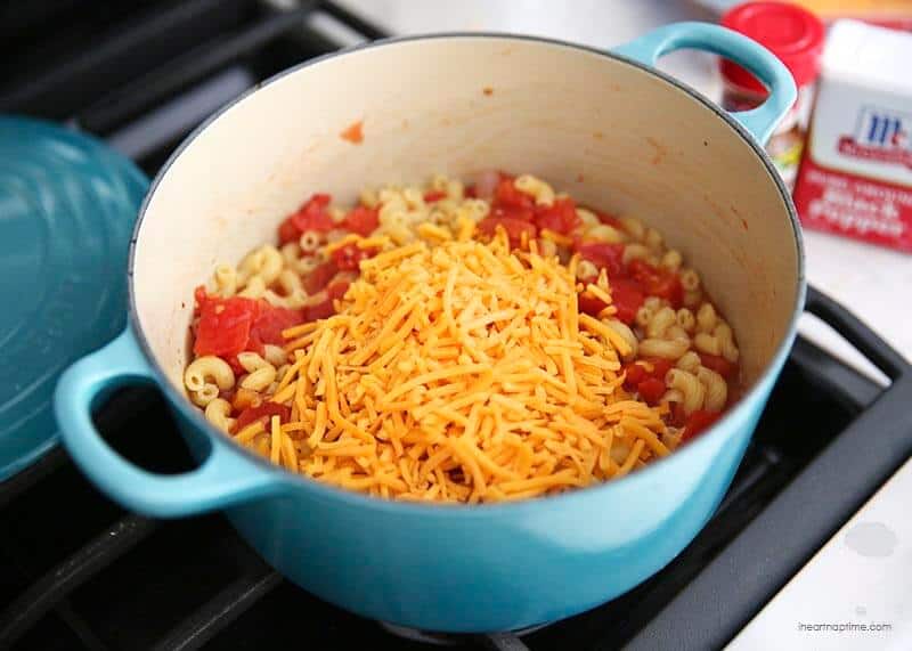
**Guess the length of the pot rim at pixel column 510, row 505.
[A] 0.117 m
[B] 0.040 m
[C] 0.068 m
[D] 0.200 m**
D

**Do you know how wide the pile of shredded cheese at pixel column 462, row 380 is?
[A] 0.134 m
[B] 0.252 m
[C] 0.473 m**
A

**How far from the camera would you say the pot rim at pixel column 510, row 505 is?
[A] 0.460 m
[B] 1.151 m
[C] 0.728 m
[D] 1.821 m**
A

